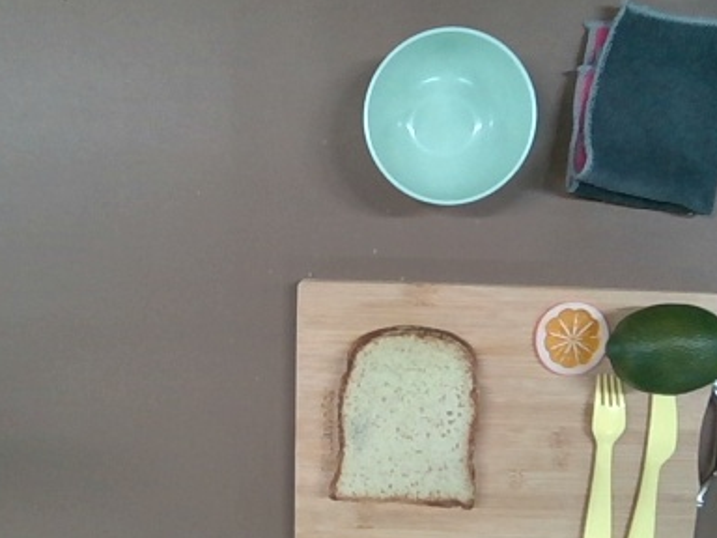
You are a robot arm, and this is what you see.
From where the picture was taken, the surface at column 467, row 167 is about 22in away.
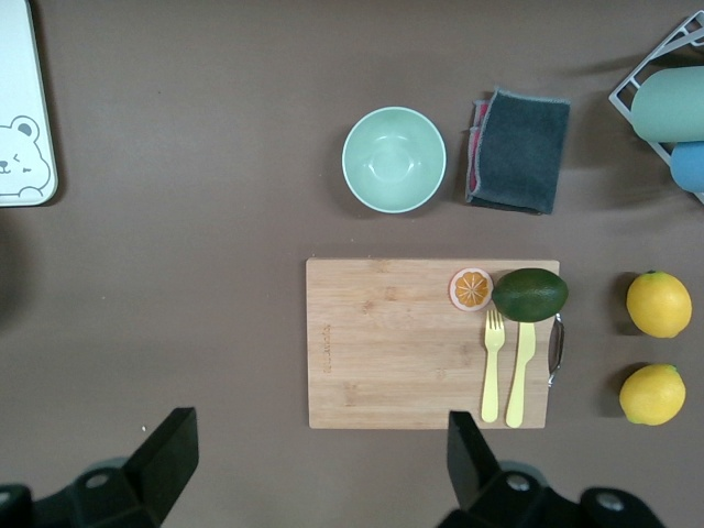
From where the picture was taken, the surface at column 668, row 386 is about 21in away.
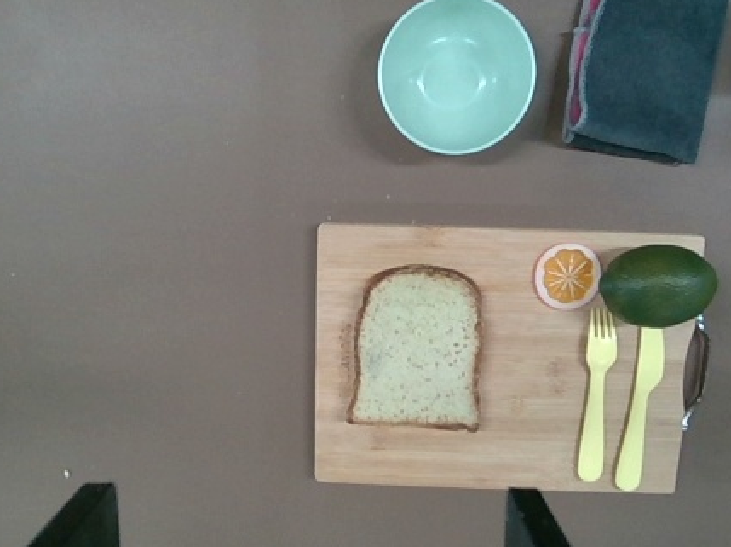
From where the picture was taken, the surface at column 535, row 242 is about 22in away.
